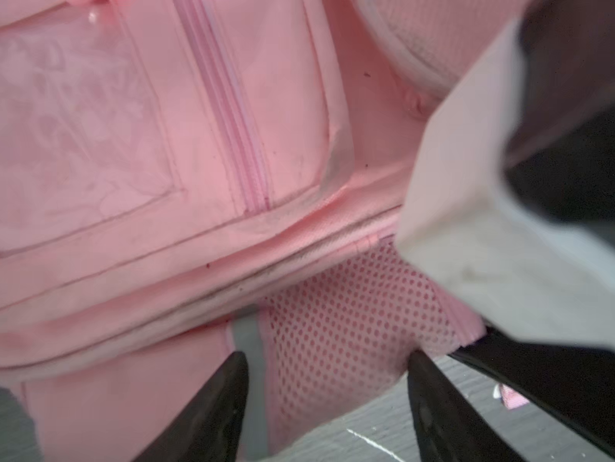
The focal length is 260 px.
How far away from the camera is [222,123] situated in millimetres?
96

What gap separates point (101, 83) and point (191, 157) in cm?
4.0

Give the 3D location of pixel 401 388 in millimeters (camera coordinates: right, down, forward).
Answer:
(57, 88, 156)

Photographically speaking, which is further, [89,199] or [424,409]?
[89,199]

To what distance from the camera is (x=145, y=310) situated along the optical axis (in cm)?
10.7

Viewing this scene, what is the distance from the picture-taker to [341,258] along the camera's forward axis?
10.9 centimetres

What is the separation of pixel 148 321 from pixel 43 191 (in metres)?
0.058

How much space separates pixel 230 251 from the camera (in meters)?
0.105

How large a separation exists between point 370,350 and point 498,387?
0.122m

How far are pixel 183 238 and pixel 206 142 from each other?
3.5cm

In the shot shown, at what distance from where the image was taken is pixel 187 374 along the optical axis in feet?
0.369

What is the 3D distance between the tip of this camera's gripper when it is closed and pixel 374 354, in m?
0.020

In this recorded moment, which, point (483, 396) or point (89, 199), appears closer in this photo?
point (89, 199)

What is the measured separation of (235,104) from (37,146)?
0.072 metres

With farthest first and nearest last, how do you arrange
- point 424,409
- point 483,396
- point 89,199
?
point 483,396 → point 89,199 → point 424,409

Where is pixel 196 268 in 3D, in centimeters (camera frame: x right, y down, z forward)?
(-4.4, 1.4, 10.8)

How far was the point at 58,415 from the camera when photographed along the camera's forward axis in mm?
119

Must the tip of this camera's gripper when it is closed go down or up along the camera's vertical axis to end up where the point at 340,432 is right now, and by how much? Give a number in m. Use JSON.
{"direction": "down", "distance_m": 0.064}

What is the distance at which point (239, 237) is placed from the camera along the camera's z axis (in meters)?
0.103

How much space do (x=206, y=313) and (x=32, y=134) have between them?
8.6cm

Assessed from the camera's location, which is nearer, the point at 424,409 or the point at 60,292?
the point at 424,409

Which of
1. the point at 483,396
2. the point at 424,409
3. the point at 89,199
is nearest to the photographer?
the point at 424,409

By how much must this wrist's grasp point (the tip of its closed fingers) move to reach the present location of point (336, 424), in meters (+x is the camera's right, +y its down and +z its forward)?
(0.012, 0.059, 0.061)

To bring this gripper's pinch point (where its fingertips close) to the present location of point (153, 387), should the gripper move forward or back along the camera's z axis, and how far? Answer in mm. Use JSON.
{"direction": "forward", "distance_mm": 19}

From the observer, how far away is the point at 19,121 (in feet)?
0.318

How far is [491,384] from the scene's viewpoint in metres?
0.156

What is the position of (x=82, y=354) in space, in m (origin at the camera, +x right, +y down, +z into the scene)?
(-0.090, 0.046, 0.112)
